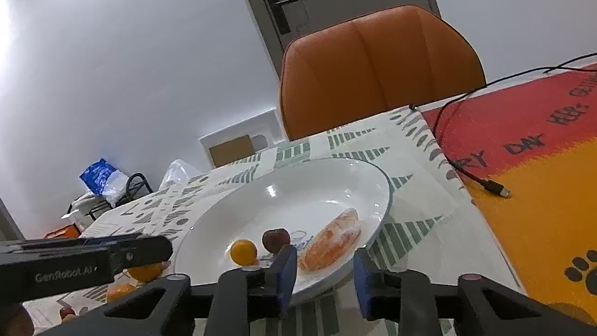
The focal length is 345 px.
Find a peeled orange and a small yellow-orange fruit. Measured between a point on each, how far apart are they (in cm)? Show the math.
Peeled orange: pixel (333, 239), depth ≈ 26.8 cm
Small yellow-orange fruit: pixel (243, 252), depth ≈ 29.6 cm
Offset in the image plane ≈ 8.1 cm
Depth offset = 29.6 − 26.8 = 2.8 cm
Straight-line distance = √(offset in the image plane² + depth offset²) = √(8.1² + 2.8²) = 8.6 cm
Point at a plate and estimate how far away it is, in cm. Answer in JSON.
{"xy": [221, 226], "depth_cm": 34.7}
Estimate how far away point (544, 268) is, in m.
0.193
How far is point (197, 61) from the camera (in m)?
1.638
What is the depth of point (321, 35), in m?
0.785
